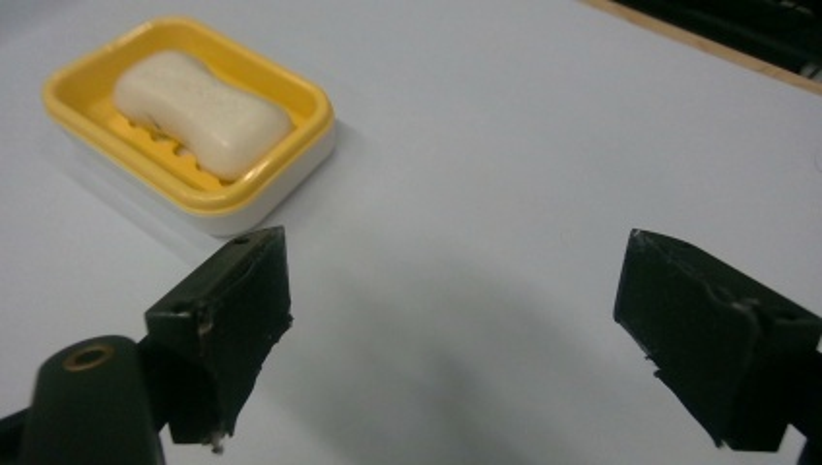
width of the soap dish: 0.13 metres
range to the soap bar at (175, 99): 0.20 metres
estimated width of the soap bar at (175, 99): 0.04 metres
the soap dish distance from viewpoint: 0.19 metres
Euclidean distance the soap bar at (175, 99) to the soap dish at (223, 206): 0.06 metres
